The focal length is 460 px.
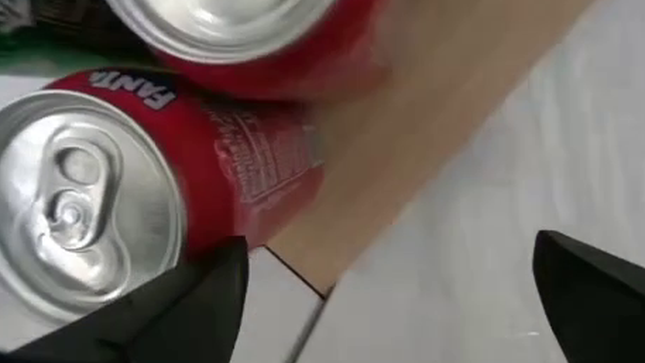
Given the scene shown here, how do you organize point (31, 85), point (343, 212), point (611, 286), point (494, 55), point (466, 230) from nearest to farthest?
point (611, 286) → point (494, 55) → point (343, 212) → point (466, 230) → point (31, 85)

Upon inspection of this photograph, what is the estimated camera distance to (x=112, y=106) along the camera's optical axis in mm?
100

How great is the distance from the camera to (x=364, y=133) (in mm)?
211

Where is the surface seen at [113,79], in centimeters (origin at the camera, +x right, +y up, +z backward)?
(-4.8, 2.3, -10.8)

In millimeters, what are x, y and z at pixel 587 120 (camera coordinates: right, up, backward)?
(138, 32, -230)

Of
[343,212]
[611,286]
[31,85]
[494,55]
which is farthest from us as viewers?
[31,85]

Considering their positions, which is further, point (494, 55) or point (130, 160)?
point (494, 55)

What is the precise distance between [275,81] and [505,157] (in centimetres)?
17.6

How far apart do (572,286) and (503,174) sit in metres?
0.162

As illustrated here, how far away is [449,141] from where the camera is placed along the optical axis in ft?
0.662

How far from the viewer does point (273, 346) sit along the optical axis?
0.941 feet

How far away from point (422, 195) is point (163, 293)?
0.197m

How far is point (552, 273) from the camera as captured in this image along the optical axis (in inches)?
3.83

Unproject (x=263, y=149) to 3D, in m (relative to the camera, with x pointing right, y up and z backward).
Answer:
(-0.017, 0.009, -0.134)

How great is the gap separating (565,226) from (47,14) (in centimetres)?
24.3

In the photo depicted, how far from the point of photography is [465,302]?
0.258 meters

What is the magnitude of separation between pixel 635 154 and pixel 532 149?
5.2 centimetres

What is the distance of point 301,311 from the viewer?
0.915 feet

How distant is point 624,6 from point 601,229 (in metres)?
0.114

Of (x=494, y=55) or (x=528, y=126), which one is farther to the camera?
(x=528, y=126)

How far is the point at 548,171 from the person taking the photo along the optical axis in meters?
0.238

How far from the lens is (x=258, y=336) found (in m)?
0.288
